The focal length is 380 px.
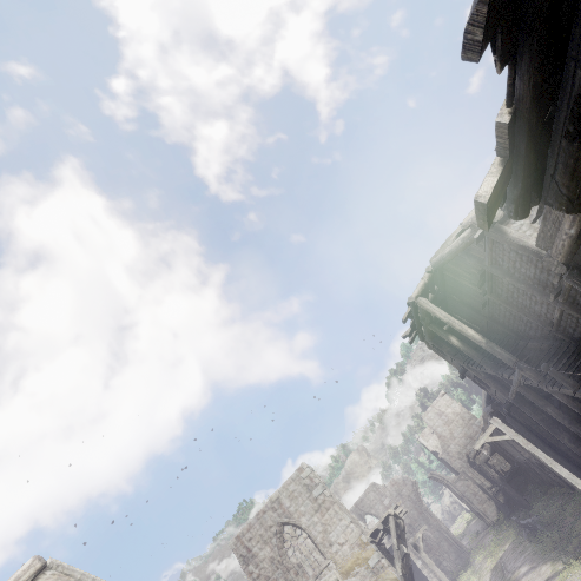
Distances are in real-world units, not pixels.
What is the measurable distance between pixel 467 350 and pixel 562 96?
1737 centimetres

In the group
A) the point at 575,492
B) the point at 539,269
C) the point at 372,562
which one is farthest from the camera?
the point at 575,492

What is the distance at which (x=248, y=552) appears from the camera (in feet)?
71.2

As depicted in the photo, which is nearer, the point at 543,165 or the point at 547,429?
the point at 543,165

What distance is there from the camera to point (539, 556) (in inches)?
755

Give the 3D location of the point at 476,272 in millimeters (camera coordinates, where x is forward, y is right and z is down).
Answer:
(16830, 8367, -838)

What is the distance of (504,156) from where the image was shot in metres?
3.86

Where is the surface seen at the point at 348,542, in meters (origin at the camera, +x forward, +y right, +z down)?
(20.35, 3.04, 13.12)

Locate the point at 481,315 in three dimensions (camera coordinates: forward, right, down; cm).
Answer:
(1948, 988, 122)

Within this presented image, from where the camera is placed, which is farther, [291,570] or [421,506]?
[421,506]

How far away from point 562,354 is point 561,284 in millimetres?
4016

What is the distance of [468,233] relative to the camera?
1470 centimetres

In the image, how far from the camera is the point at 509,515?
3363 centimetres

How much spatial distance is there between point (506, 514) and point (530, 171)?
130 ft

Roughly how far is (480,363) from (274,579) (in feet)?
51.0

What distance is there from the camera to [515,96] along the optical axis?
11.4ft

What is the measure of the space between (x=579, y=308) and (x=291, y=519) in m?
18.0

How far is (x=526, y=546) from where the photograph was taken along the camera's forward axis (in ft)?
75.4

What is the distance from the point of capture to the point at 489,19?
2396mm

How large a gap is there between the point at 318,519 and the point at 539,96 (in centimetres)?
2304

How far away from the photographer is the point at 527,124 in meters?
3.62

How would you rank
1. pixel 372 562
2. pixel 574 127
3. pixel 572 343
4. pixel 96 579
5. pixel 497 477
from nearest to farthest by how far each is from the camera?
pixel 574 127 → pixel 96 579 → pixel 572 343 → pixel 372 562 → pixel 497 477

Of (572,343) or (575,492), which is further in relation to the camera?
(575,492)
